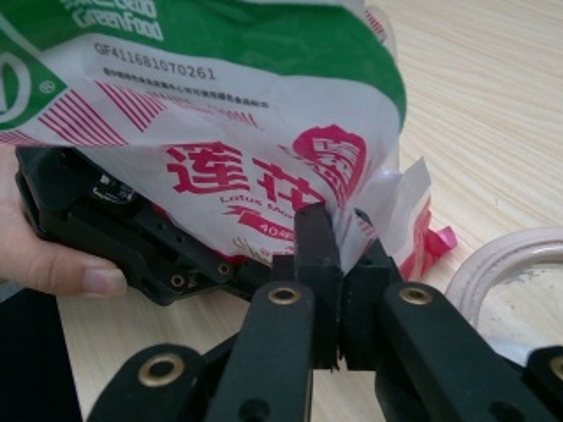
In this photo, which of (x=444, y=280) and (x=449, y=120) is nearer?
(x=444, y=280)

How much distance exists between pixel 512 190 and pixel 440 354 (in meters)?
0.226

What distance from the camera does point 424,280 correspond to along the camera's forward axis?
20.9cm

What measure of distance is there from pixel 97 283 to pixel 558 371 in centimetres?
15.6

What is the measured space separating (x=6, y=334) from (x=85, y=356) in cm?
12.2

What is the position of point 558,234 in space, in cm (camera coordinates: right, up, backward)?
(8.4, -0.7, -11.2)

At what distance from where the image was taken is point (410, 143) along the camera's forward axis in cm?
28.6

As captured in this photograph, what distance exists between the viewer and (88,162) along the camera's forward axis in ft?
0.502

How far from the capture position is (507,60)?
1.109 feet

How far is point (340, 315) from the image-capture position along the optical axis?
0.081m

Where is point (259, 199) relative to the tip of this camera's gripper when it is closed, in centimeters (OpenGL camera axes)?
(-2.0, 1.0, -1.6)

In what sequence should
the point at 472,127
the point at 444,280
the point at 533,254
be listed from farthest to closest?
the point at 472,127 → the point at 444,280 → the point at 533,254

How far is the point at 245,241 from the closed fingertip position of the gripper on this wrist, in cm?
5.1

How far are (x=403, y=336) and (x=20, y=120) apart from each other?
0.371 ft

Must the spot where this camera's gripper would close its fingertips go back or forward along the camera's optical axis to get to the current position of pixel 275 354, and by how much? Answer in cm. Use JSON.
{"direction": "back", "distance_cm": 5.4}

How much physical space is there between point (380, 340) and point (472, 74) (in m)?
0.331

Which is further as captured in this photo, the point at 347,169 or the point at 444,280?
the point at 444,280

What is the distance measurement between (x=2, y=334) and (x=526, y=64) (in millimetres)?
482

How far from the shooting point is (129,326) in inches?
8.74

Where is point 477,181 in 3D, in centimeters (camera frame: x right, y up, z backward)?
(13.1, 1.9, -25.1)

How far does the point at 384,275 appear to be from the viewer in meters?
0.079

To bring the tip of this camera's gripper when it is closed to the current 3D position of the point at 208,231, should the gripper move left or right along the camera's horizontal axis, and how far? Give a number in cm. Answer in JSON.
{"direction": "left", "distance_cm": 4.3}

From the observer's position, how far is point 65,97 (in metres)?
0.106

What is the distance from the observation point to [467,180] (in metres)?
0.253

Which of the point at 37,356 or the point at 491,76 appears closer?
the point at 37,356

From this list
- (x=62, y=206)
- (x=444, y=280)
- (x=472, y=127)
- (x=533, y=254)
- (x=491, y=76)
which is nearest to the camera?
(x=533, y=254)

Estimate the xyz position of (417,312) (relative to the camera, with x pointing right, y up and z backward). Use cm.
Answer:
(2.4, -1.8, -6.7)
